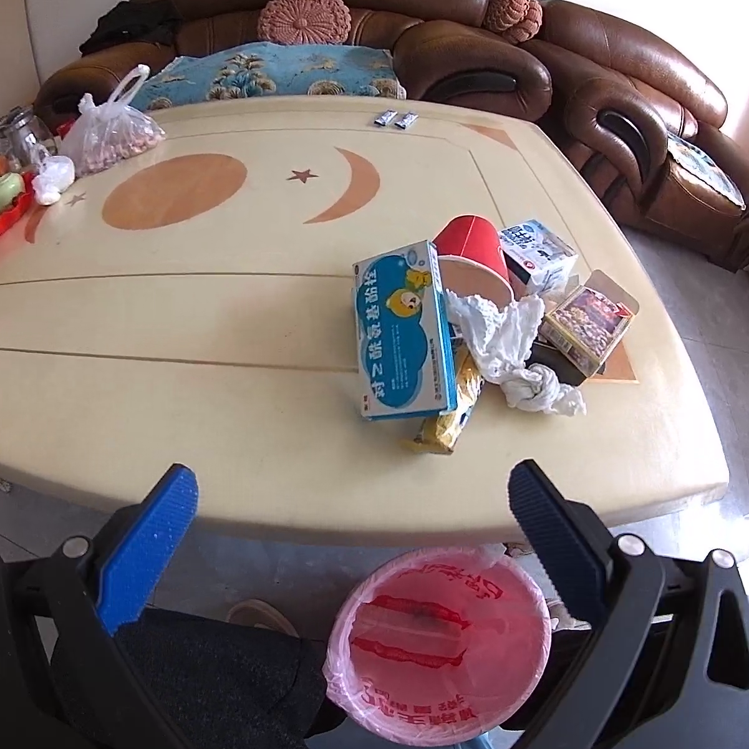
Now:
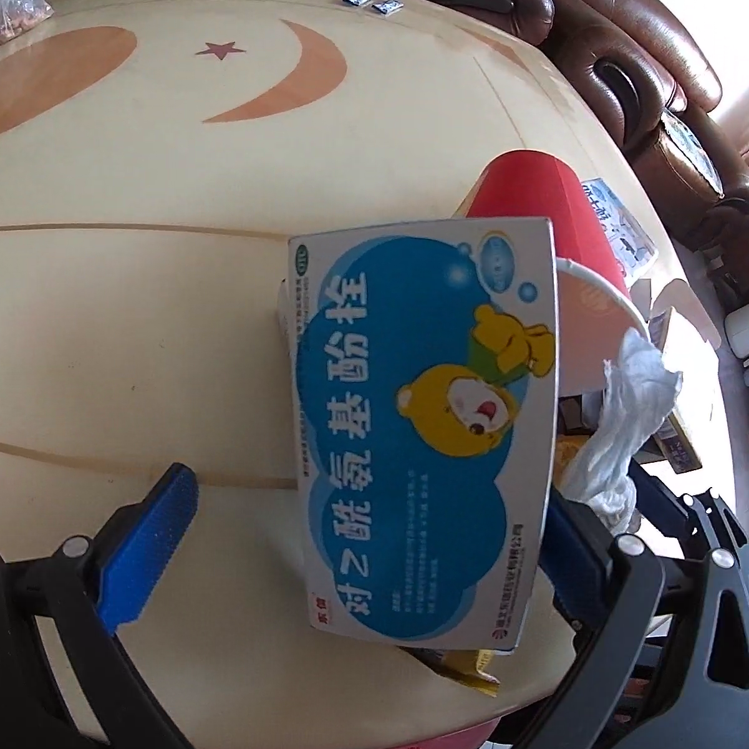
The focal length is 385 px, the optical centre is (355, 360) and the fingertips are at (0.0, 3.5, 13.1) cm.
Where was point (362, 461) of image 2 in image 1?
[377, 326]
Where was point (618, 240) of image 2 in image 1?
[536, 251]
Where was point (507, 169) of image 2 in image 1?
[445, 229]
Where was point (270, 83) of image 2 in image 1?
[336, 197]
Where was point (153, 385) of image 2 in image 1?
[296, 334]
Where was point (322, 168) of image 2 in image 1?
[370, 243]
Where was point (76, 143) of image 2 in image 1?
[231, 233]
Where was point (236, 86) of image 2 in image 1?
[317, 200]
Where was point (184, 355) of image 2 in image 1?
[310, 324]
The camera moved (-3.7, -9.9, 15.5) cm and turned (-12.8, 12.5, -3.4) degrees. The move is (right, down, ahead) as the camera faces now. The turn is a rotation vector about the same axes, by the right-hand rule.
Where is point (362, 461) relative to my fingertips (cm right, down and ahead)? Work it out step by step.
Same point in image 1: (377, 326)
Lens distortion: small
Without the rotation = (377, 326) rotated by (12.8, -12.5, 3.4) degrees = (296, 234)
Disparity in y = 234 − 461 = -227 px
Pixels from centre = 234 − 360 = -126 px
Depth = (focal length × move down − pixels from centre × move ahead) / disparity = (385 × (-9.9) − (-126) × 15.5) / (-227) = (-3811.5 − (-1953)) / (-227) = -1858.5 / (-227) = 8.2 cm
Right of the camera = (x − centre x) × depth / focal length = (362 − 355) × 8.2 / 385 = 0.1 cm
Down from the camera = (y − centre y) × depth / focal length = (461 − 360) × 8.2 / 385 = 2.2 cm
Offset = (right, down, depth) − fingertips = (0.1, 2.2, 8.2) − (0.0, 3.5, 13.1) = (0.1, -1.3, -4.9) cm
Would the fingertips close on that exact spot? no
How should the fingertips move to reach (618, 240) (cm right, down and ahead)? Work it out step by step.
Same point in image 1: (536, 251)
Lens distortion: too large to triangulate
Depth by eye ≈ 16.5 cm
Right of the camera ≈ 14.3 cm
Down from the camera ≈ -6.5 cm
Offset = (right, down, depth) − fingertips = (14.3, -6.5, 16.5) − (0.0, 3.5, 13.1) = (14.3, -10.0, 3.4) cm
Would the fingertips close on that exact spot? no
